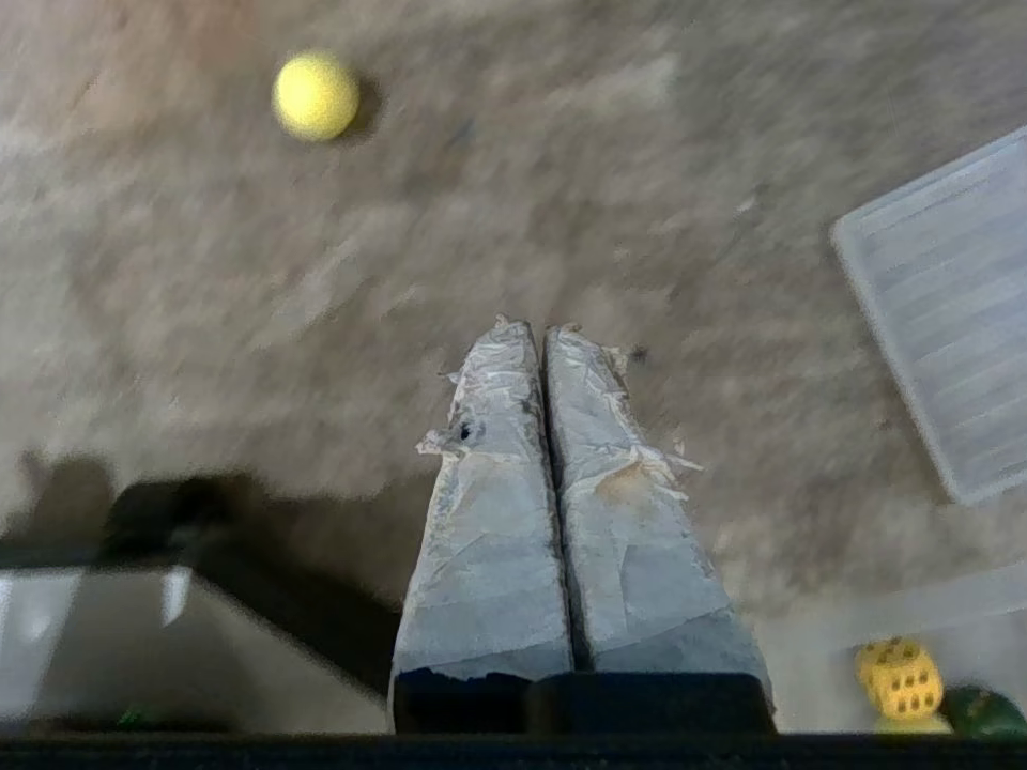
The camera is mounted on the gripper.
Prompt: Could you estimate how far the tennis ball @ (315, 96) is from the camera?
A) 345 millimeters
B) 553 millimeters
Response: B

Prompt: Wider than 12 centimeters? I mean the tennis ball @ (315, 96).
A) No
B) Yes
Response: A

